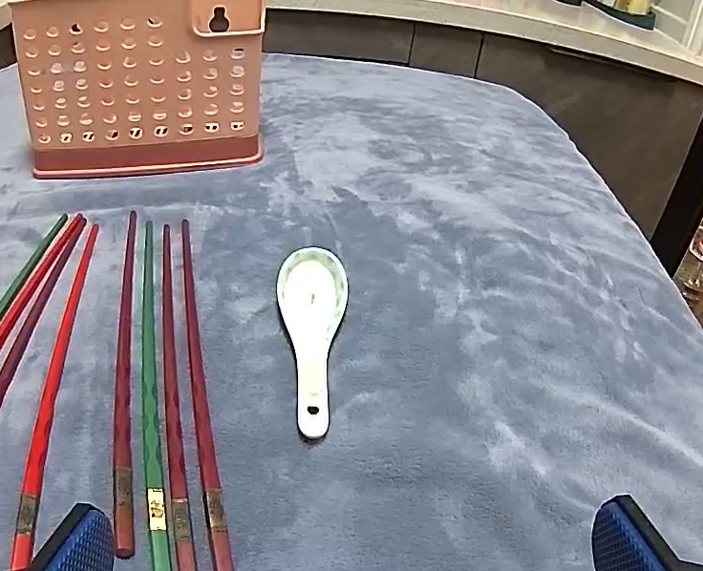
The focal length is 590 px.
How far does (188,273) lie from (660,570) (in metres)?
0.30

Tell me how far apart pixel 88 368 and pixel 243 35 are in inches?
9.71

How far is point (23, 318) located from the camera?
29.7 cm

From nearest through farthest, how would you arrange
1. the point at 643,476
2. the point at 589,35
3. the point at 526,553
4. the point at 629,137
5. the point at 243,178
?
the point at 526,553 < the point at 643,476 < the point at 243,178 < the point at 589,35 < the point at 629,137

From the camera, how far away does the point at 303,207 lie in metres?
0.40

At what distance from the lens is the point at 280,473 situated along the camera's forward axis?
239mm

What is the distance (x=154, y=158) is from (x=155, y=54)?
8.3cm

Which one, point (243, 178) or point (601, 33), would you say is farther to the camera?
point (601, 33)

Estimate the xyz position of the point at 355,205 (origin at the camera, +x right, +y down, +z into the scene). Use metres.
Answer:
(0.003, -0.055, 0.403)

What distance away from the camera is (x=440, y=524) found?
22.5 cm

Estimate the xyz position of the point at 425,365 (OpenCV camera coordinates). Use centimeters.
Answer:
(3.7, 4.0, 29.5)

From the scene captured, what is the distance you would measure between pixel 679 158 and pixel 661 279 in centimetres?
91.5

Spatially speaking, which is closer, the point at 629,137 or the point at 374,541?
the point at 374,541

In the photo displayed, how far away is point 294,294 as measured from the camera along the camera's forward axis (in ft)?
1.04

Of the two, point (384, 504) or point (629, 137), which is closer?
point (384, 504)

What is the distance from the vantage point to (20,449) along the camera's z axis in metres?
0.23

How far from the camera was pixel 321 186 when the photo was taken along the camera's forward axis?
16.45 inches

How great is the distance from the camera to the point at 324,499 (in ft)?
0.76

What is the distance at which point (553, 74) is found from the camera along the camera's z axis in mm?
988

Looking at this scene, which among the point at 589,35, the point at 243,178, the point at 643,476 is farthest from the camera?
the point at 589,35

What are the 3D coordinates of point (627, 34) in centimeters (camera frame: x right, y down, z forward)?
(53.7, -50.8, 100.8)

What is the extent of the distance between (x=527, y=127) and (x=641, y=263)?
0.763 feet

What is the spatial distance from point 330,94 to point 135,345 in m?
0.37
